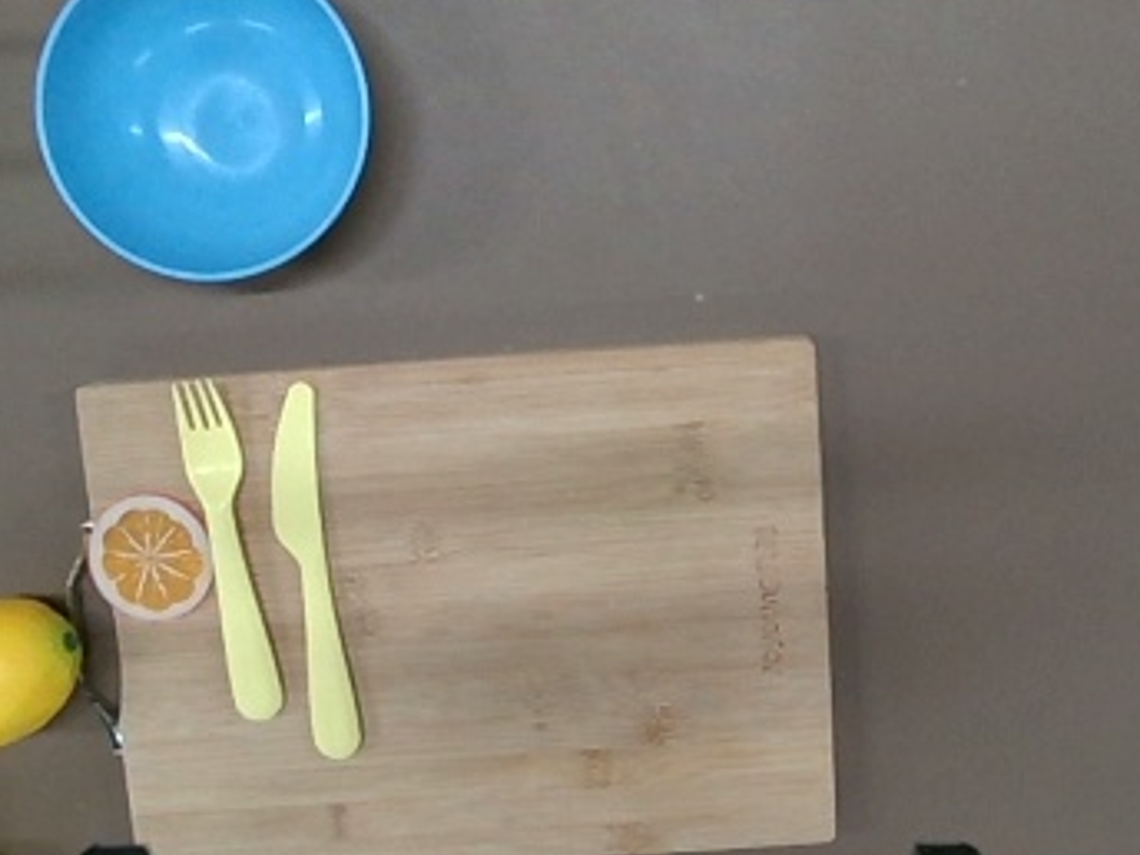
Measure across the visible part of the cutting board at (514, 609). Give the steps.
Physical size ~ 32.4 cm
Edge pixels: (119, 636), (826, 588)
Size in pixels = sqrt((826 - 119)**2 + (636 - 588)**2) = 709 px
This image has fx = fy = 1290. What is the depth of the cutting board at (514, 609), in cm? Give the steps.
Distance = focal length * physical size / size in pixels = 1290 * 32.4 / 709 = 59.0 cm
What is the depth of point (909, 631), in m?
0.60
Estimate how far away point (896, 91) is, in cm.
56.5
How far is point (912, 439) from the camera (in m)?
0.58
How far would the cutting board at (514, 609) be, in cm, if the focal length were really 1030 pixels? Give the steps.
Distance = focal length * physical size / size in pixels = 1030 * 32.4 / 709 = 47.1 cm
